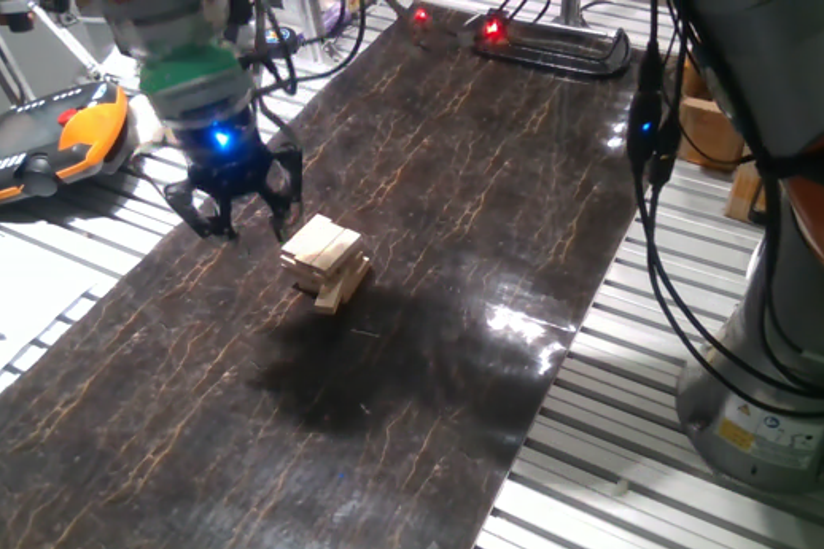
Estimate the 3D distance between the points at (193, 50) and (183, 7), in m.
0.040
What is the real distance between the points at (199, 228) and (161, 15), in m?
0.232
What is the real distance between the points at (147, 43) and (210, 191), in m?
0.170
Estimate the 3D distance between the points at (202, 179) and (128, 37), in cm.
15.9
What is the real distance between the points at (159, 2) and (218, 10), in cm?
5.3
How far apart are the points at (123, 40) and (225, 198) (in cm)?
17.9
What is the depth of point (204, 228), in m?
0.749
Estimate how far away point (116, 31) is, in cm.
59.4
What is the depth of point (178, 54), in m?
0.610
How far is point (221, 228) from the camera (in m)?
0.758
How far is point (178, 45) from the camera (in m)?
0.603
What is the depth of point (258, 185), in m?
0.741
